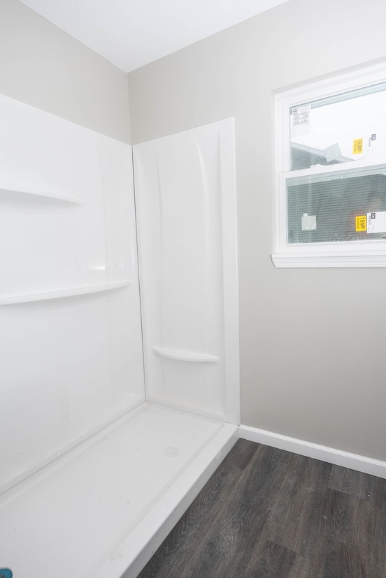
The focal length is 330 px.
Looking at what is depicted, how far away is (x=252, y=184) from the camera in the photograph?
186 cm

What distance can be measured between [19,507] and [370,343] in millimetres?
1845

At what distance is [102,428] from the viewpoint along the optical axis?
2081 millimetres

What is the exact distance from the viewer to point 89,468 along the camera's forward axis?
173 cm

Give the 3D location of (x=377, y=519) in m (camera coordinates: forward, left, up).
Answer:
(1.45, -0.81, -1.01)

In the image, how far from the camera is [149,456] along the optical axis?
182 centimetres

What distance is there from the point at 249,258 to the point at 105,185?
3.35ft

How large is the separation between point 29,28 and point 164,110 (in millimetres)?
813

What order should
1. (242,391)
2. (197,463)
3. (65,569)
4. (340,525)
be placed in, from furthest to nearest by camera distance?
(242,391), (197,463), (340,525), (65,569)

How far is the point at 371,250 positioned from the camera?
1630 mm

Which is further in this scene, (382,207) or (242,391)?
(242,391)

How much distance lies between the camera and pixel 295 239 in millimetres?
1851

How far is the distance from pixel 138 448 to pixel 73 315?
859 millimetres

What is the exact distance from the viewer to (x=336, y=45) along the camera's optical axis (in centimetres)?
157

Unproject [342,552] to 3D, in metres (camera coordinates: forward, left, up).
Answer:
(1.30, -0.59, -1.04)

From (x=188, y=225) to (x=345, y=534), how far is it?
175cm

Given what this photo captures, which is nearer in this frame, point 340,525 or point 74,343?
point 340,525

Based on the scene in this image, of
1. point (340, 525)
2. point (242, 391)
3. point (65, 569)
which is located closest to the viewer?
point (65, 569)

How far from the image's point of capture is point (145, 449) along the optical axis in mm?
1889

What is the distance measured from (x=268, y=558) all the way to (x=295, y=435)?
727 millimetres

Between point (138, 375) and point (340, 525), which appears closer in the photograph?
point (340, 525)

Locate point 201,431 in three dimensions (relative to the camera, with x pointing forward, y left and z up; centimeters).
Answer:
(204, -5, -89)

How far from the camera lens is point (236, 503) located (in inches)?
61.8
